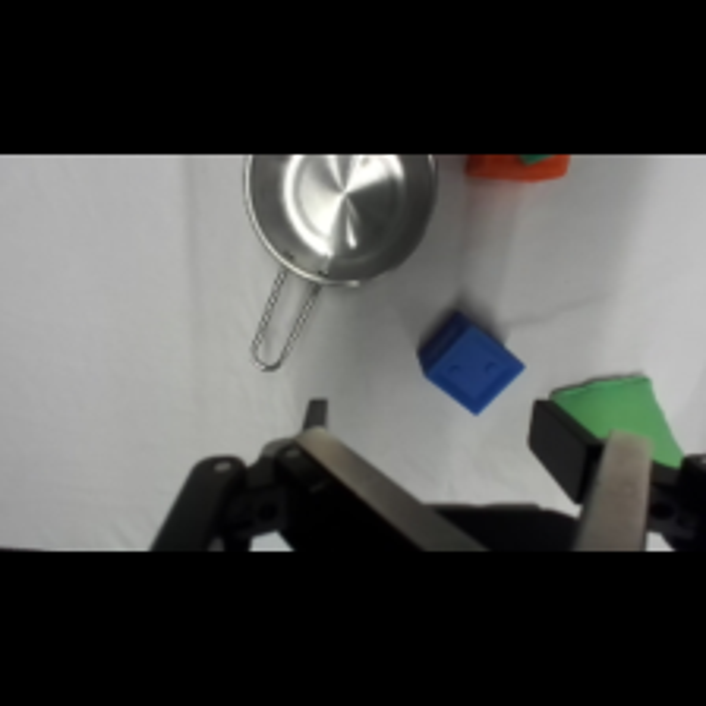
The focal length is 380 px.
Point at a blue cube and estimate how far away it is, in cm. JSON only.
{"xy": [471, 364], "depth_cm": 29.3}
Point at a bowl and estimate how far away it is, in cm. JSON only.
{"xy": [341, 212], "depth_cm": 30.5}
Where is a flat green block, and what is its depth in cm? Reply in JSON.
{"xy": [622, 414], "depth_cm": 33.0}
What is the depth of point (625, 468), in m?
0.092
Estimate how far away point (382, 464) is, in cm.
38.2
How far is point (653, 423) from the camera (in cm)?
32.6
